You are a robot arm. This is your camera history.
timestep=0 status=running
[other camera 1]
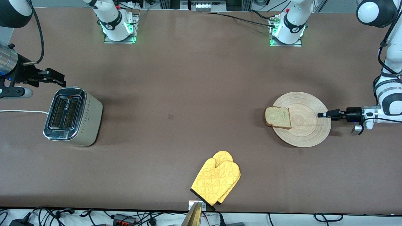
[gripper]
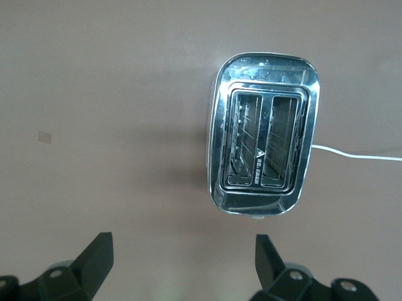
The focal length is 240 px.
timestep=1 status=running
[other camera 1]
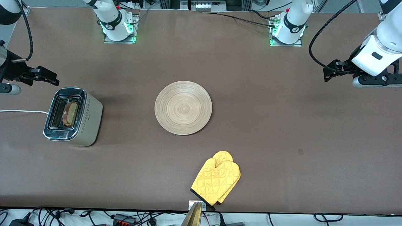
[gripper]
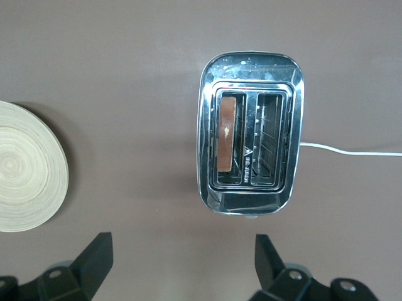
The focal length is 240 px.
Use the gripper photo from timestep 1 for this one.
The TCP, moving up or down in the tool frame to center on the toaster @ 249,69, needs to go 154mm up.
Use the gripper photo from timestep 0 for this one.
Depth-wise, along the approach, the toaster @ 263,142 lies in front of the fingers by 209mm.
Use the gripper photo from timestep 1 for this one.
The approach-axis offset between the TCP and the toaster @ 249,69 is 198mm.
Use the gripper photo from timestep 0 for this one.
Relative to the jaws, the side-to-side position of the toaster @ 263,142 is 104mm to the right.
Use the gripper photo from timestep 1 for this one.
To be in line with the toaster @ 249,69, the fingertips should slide 79mm to the right.
